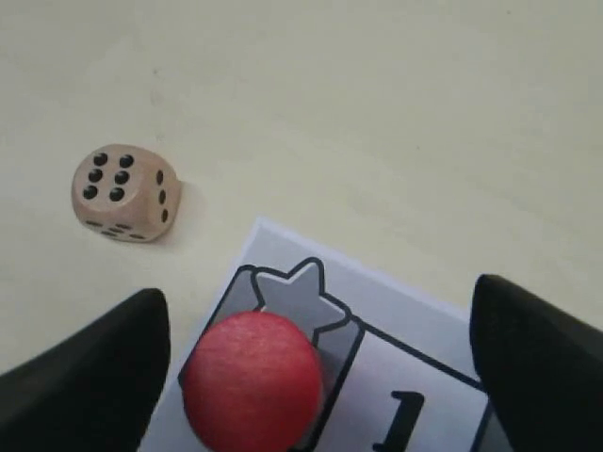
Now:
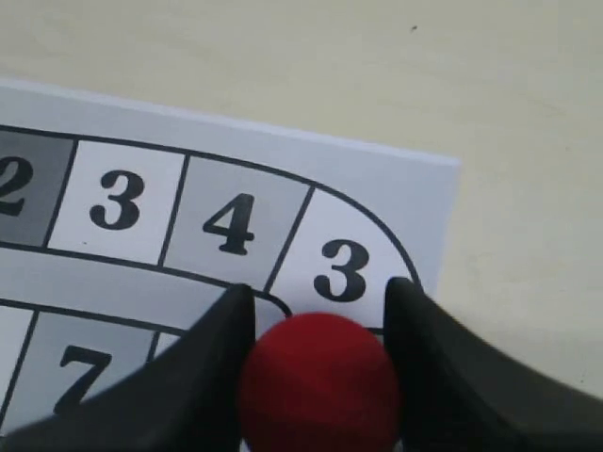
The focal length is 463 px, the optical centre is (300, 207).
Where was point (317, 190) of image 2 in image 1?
out of view
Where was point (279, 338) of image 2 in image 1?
moved
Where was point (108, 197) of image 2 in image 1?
out of view
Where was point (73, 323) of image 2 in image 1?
out of view
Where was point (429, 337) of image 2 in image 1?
on the gripper
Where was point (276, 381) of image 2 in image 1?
moved
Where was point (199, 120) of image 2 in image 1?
out of view
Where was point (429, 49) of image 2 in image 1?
out of view
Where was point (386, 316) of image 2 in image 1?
on the gripper
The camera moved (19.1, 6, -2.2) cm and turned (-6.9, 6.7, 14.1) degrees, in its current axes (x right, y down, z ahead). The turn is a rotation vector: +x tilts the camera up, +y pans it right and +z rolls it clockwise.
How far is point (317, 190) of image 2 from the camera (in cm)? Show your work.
Match in image 1: out of view, so can't triangulate
Depth ≈ 17.6 cm
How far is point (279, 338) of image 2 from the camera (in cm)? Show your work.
Match in image 1: it moved, so can't triangulate
Depth ≈ 10.1 cm
